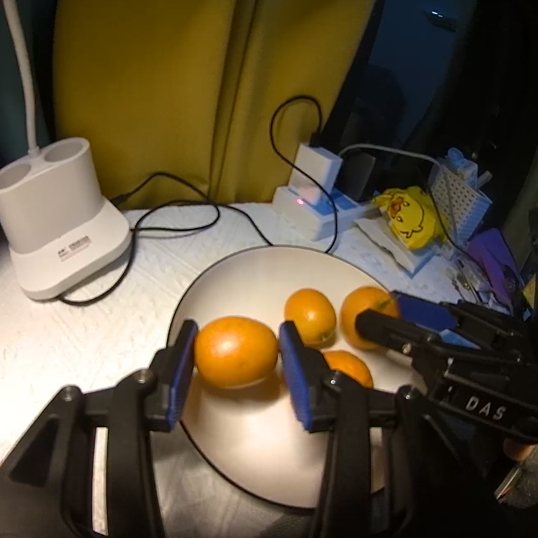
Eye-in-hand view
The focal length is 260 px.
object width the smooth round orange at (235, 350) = 36mm
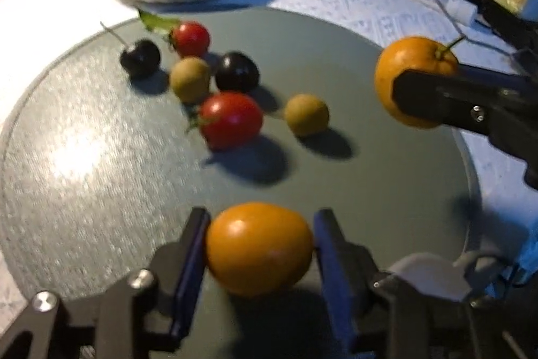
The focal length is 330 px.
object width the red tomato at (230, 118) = 33mm
